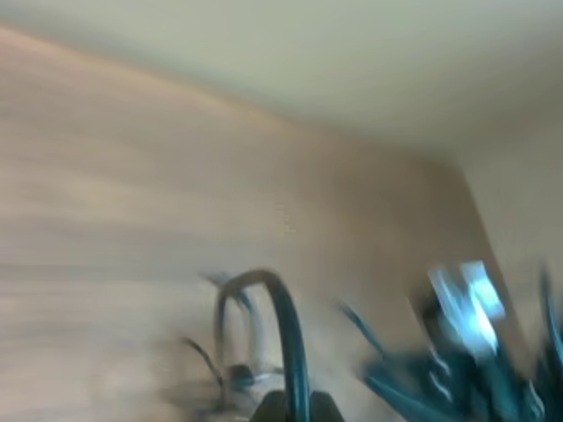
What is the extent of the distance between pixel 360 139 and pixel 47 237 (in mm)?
530

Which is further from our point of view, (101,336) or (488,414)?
(101,336)

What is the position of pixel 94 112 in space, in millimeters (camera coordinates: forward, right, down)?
(513, -173, -91)

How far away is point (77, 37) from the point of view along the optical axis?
0.530 m

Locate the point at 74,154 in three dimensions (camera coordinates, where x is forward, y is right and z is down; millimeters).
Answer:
(479, -179, -49)

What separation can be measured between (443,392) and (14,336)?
1.038 ft

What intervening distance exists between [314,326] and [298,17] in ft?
1.088

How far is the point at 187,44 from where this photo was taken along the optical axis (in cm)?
57.6

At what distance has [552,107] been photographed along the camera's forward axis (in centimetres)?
89.5

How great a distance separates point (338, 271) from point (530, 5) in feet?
1.287

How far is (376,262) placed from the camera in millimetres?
730

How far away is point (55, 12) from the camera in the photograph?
0.499 m

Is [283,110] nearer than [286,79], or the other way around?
[286,79]

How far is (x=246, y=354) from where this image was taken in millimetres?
514

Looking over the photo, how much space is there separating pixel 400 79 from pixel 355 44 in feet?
0.384

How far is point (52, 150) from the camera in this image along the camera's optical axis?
465mm

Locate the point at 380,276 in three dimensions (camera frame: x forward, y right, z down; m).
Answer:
(0.723, 0.133, 0.088)

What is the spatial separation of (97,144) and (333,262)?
310 millimetres

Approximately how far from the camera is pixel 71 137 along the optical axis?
484mm

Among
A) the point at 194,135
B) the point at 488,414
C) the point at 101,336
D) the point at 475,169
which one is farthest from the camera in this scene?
the point at 475,169

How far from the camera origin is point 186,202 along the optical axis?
543 mm

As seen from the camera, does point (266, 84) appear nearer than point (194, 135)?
No

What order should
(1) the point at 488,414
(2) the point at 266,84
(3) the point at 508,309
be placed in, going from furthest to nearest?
(3) the point at 508,309 > (2) the point at 266,84 > (1) the point at 488,414
